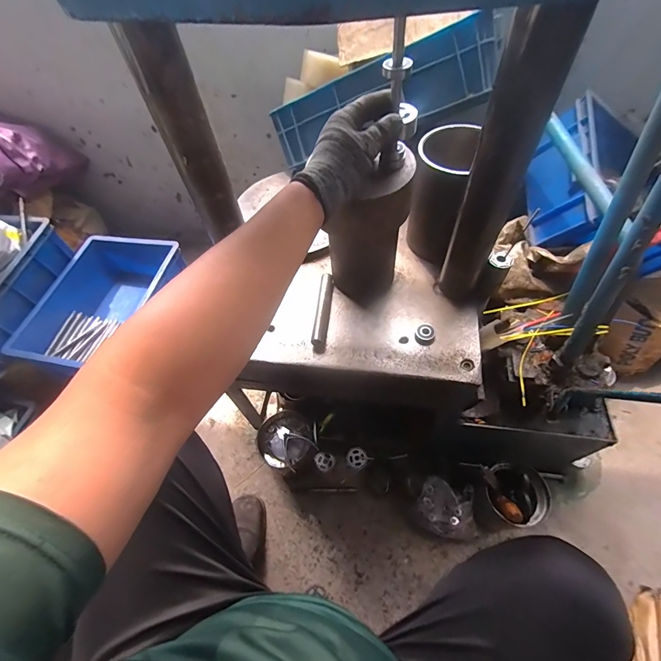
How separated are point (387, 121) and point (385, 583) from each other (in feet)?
2.829

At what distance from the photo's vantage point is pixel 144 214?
1.396 metres

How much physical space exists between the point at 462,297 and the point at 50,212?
4.104ft

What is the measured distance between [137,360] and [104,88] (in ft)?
3.655

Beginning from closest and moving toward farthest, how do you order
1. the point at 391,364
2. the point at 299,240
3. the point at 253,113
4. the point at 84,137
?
the point at 299,240, the point at 391,364, the point at 253,113, the point at 84,137

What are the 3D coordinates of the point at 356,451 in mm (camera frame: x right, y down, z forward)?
(67, 307, 893)

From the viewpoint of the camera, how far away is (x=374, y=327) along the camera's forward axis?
591 millimetres

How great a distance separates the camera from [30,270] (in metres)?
0.866

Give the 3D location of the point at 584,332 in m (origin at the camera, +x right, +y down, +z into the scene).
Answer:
(0.386, 0.004, 0.533)

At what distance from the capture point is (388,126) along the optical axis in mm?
387

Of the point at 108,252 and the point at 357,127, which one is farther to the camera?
the point at 108,252

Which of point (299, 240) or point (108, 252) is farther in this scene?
point (108, 252)

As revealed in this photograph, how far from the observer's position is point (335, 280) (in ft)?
2.068

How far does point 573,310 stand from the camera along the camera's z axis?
557 millimetres

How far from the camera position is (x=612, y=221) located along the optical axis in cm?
46.6

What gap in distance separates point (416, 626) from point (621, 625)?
214 millimetres

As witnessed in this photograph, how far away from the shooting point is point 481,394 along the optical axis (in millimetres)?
602

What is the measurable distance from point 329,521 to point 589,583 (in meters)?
0.557

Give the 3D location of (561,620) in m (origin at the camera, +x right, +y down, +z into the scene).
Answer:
(0.246, 0.309, 0.374)

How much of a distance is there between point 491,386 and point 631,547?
0.503 meters

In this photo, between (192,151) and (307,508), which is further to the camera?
(307,508)

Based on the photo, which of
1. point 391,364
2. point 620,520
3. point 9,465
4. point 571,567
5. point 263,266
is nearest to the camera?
point 9,465

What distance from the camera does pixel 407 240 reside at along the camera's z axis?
0.684m
